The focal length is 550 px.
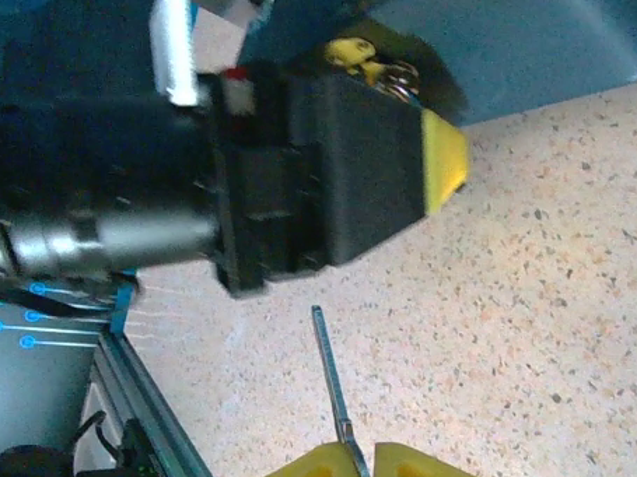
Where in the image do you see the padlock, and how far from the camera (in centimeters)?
(352, 52), 20.1 centimeters

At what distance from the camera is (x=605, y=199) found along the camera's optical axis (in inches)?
7.80

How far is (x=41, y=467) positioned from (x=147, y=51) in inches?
20.13

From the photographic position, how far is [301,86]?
164mm

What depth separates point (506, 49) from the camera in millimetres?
179

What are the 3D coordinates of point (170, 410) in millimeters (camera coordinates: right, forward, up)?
(-141, 523, -164)

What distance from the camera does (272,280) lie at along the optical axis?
0.554ft

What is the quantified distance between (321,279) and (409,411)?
0.112 metres

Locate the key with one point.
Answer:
(333, 378)

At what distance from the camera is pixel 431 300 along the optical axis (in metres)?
0.263

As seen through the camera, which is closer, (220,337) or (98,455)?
(220,337)

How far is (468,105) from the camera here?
8.59 inches

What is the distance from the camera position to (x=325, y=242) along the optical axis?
172 millimetres

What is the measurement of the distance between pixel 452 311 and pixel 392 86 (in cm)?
10.7

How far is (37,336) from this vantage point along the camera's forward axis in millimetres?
738

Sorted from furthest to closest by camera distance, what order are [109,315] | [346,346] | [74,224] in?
[109,315] → [346,346] → [74,224]

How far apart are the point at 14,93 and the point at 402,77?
0.611 metres

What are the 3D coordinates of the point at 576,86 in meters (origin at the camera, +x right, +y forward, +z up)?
(0.089, 0.185, 0.053)

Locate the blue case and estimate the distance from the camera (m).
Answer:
(555, 14), 0.156 m

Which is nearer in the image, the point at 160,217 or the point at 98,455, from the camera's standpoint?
the point at 160,217
